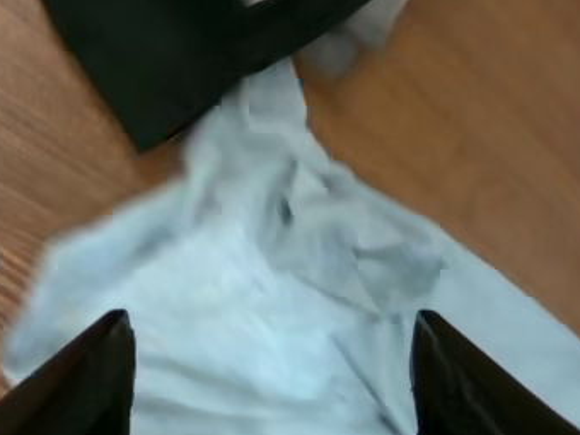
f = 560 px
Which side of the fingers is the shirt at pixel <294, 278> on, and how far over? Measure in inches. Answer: 0.4 inches to the right
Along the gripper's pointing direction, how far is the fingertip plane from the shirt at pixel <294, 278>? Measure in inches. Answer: Roughly 6.8 inches
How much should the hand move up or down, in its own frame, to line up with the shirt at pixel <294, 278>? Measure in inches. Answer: 5.2 inches down
